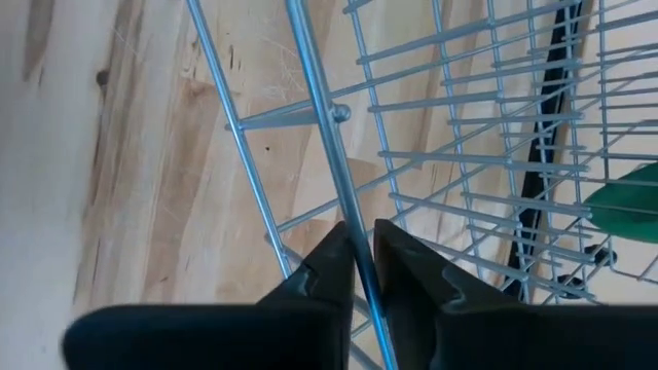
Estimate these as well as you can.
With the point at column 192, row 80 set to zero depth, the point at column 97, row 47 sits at -1 inch.
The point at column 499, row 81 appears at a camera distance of 14 inches.
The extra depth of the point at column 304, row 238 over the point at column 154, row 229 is 2 inches.
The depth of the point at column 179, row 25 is 8 inches.
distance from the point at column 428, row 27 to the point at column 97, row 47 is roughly 10 inches
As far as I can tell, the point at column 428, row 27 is 12 inches from the camera.
